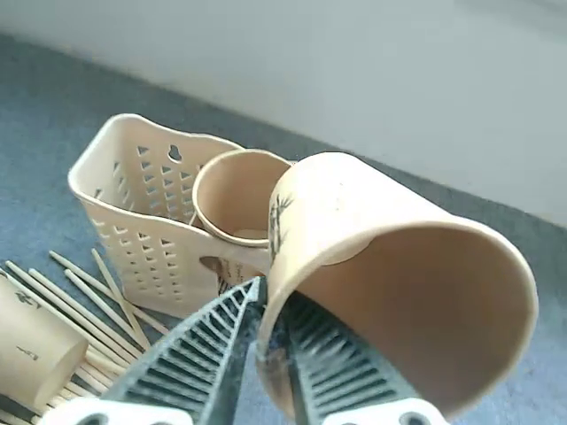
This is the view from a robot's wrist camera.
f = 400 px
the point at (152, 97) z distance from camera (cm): 52.0
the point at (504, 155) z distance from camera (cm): 45.6
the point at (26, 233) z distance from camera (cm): 38.4
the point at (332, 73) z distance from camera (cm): 44.6
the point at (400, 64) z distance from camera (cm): 41.3
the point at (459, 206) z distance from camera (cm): 49.6
